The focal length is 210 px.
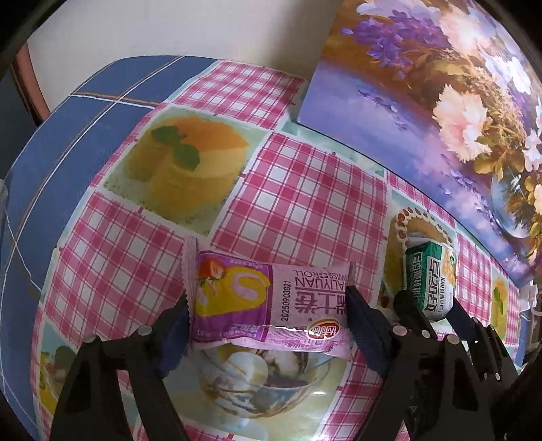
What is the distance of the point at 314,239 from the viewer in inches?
5.92

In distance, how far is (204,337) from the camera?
89 millimetres

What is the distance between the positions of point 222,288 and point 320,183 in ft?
0.39

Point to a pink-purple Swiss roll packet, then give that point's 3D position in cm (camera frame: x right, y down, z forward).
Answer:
[268,302], at (-0.1, 3.3, 9.6)

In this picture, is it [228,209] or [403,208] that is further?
[403,208]

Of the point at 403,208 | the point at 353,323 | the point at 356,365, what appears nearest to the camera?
the point at 353,323

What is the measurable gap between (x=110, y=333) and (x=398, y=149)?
11.70 inches

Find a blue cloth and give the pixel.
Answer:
(68, 136)

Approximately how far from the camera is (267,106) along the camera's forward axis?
199mm

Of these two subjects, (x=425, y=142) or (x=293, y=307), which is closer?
(x=293, y=307)

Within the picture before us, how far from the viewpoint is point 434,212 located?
186mm

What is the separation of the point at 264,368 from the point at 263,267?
7.0cm

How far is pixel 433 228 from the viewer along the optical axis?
0.18 meters

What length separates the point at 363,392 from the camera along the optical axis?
11.3 cm

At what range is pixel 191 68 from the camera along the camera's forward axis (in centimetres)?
21.8

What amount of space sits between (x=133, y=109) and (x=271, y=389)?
30.8 cm

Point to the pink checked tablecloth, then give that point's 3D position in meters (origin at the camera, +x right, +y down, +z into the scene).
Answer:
[305,204], at (0.028, -0.023, 0.160)

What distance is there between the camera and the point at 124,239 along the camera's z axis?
128mm

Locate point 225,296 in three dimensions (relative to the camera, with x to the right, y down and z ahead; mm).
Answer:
(-21, 30, 95)

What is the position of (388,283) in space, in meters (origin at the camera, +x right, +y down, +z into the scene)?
(0.096, 0.041, 0.147)
